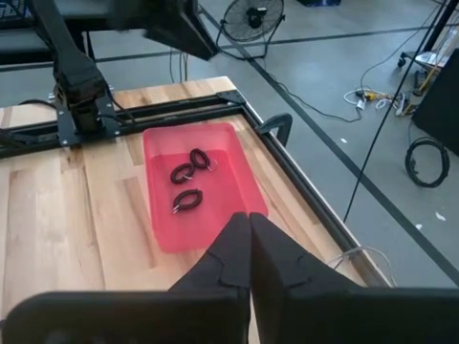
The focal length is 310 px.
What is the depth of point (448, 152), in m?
2.124
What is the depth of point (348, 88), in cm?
263.5
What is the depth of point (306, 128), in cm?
219.3
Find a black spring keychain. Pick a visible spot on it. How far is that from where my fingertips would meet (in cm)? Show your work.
Where the fingertips would meet: pixel (247, 226), depth ≈ 10.9 cm
Black spring keychain: pixel (181, 206), depth ≈ 57.4 cm
Forward = object depth - fingertip depth = 57.4 - 10.9 = 46.5 cm
Right of the fingertips ≈ -7.8 cm
Down from the fingertips ≈ 4.2 cm
Straight-line distance = √(forward² + right² + down²) = √(46.5² + (-7.8)² + 4.2²) = 47.3 cm
